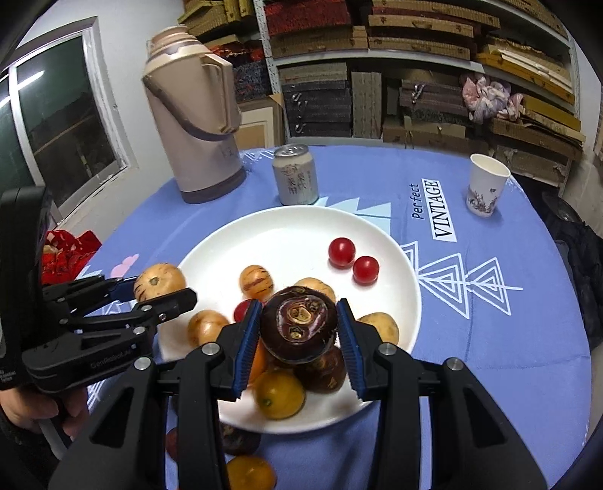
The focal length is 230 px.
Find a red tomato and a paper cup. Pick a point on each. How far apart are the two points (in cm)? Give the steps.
Red tomato: at (342, 250), depth ≈ 23.8 cm
Paper cup: at (488, 176), depth ≈ 23.3 cm
Gap across the image ≈ 24.9 cm
Depth gap = 23.8 - 23.3 = 0.5 cm
Total distance = √(gap across the image² + depth gap²) = √(24.9² + 0.5²) = 24.9 cm
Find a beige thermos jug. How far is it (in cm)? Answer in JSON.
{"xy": [189, 84], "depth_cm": 29.7}
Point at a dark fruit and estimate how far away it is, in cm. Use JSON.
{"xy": [298, 322], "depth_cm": 10.3}
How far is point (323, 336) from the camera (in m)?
0.10
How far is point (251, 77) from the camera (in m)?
1.14
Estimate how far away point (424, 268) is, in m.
0.24
